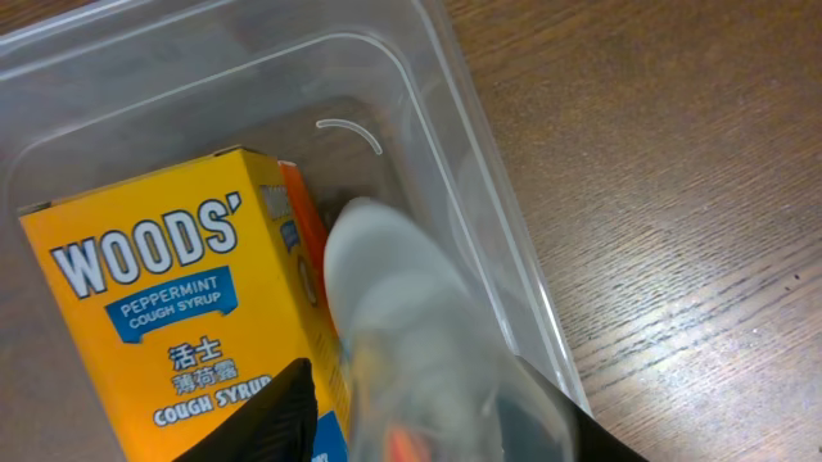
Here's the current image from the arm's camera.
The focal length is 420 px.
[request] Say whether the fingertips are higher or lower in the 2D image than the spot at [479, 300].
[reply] The fingertips are lower in the 2D image.
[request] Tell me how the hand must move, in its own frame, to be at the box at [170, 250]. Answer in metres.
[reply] It's 0.060 metres to the left, 0.022 metres up and 0.020 metres forward.
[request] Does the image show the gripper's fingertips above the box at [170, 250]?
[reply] No.
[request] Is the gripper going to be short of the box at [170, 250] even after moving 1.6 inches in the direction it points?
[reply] No
